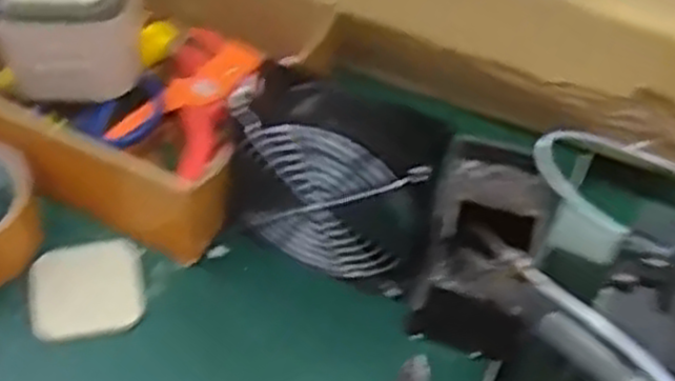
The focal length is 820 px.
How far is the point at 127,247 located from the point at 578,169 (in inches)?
12.53

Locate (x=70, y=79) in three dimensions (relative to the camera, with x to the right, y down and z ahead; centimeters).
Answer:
(-17.5, -7.3, 52.2)

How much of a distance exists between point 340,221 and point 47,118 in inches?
8.69

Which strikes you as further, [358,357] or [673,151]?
[673,151]

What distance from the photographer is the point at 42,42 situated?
0.495 m

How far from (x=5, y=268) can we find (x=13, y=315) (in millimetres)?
31

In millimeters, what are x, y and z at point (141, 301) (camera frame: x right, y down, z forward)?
(-120, 68, 488)

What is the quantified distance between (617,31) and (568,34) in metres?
0.039

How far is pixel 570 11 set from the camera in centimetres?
73.2

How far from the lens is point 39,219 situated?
501mm

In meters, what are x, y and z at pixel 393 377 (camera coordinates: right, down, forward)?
(0.031, 0.106, 0.464)

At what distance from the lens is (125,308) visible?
482 mm

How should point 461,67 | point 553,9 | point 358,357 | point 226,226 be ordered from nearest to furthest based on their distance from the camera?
point 358,357 < point 226,226 < point 461,67 < point 553,9

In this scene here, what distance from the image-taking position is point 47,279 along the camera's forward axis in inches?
19.12

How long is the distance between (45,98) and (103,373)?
7.20 inches

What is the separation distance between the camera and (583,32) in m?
0.734

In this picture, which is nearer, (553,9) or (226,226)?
(226,226)

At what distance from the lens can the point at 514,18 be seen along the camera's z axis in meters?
0.750

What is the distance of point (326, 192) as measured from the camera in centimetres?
47.5

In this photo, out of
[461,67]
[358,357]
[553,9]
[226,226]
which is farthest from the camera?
[553,9]

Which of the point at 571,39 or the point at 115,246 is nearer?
the point at 115,246

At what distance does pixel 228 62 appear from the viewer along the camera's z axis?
1.887ft

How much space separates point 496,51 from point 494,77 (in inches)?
8.07
